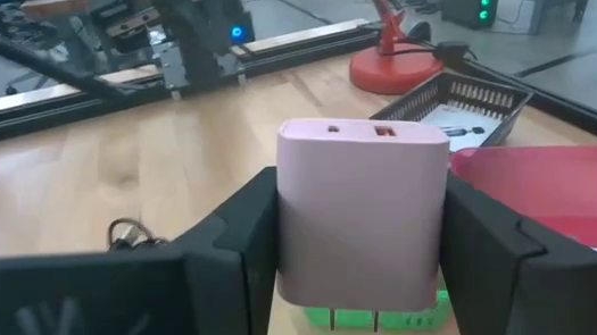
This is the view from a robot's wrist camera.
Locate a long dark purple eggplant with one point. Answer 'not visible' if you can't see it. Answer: not visible
